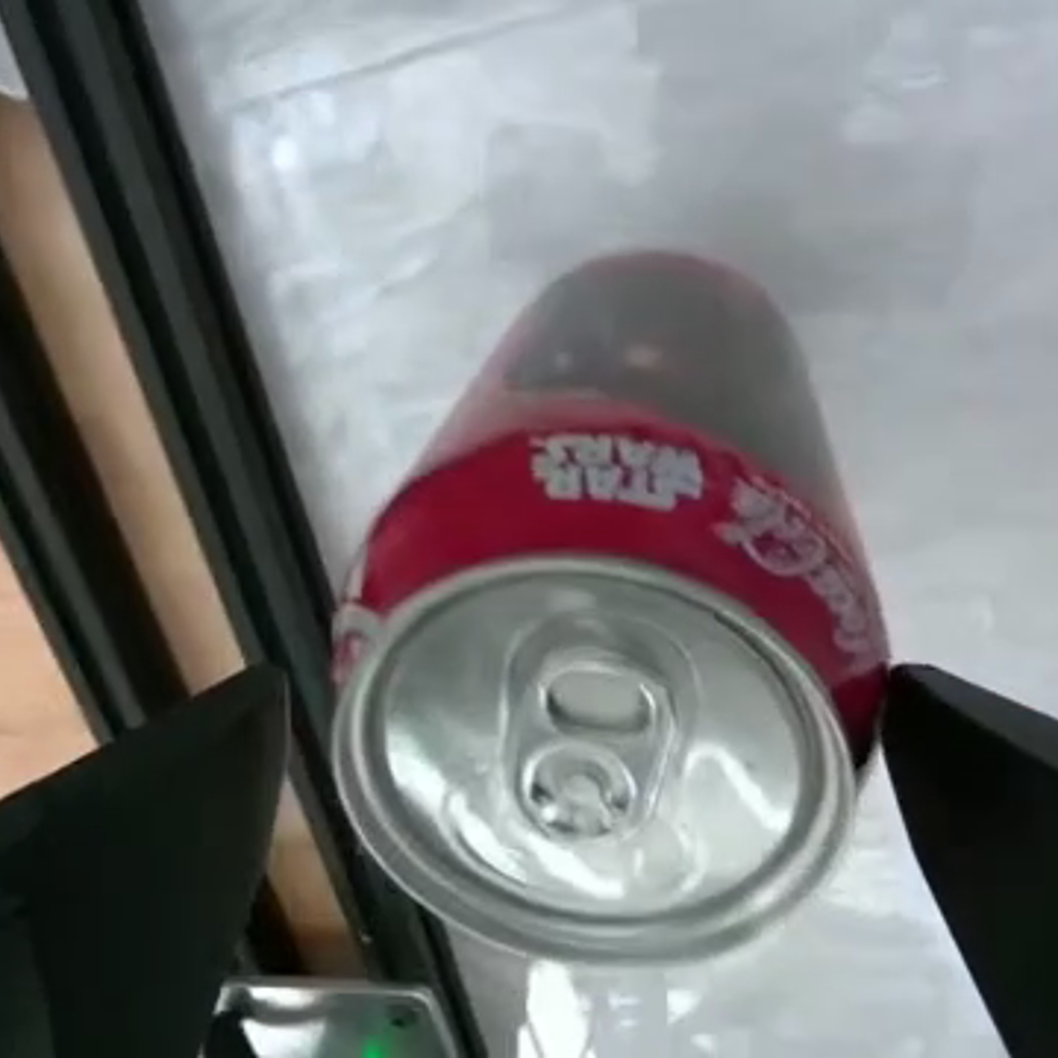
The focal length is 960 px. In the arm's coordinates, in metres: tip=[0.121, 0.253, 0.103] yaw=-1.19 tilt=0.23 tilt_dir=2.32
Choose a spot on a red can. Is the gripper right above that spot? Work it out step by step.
Red can: pixel (601, 736)
Spot straight below the gripper: (574, 703)
Error right in the image: about 0.004 m
Error up in the image: about 0.006 m (measured in the arm's xy plane; from this camera angle, the point appears below the landing spot)
Image right, in the arm's axes = (cos(yaw), sin(yaw)) = (cos(-1.19), sin(-1.19)) = (0.372, -0.928)
Image up, in the arm's axes = (-sin(yaw), cos(yaw)) = (0.928, 0.372)
Move = error right * image right + error up * image up = 0.004 * (0.372, -0.928) + 0.006 * (0.928, 0.372) = (0.007, -0.001) m
Target = tip + move = (0.121, 0.253) + (0.007, -0.001) = (0.128, 0.252) m
Distance to move = sqrt(0.007^2 + (-0.001)^2) = 0.007 m
Lined up (within 0.02 m)? 0.007 < 0.02, so yes
